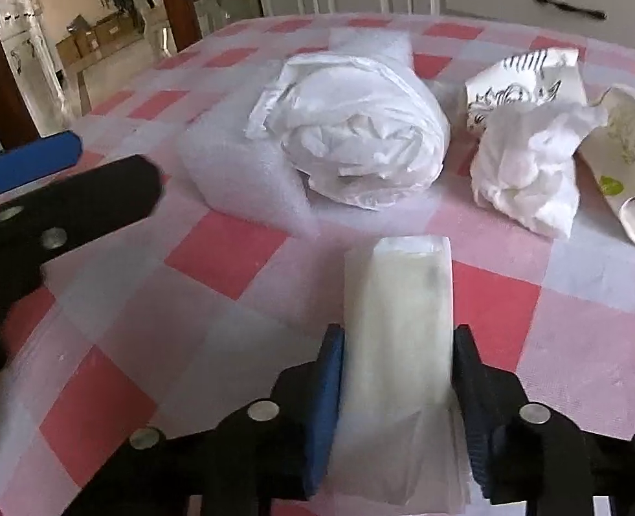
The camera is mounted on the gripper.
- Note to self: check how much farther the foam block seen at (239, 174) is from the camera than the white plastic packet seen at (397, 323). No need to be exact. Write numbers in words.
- six centimetres
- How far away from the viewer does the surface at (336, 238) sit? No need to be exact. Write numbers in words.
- eighteen centimetres
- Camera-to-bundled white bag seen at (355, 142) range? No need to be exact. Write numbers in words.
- thirteen centimetres
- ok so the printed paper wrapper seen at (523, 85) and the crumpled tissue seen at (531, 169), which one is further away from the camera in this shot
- the printed paper wrapper
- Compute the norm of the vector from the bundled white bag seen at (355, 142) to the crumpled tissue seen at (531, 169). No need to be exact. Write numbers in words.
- seven centimetres
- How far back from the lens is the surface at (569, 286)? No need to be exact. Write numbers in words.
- fourteen centimetres
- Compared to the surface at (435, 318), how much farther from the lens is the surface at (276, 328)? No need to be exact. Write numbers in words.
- five centimetres
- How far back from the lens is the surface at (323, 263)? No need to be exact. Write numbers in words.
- seventeen centimetres
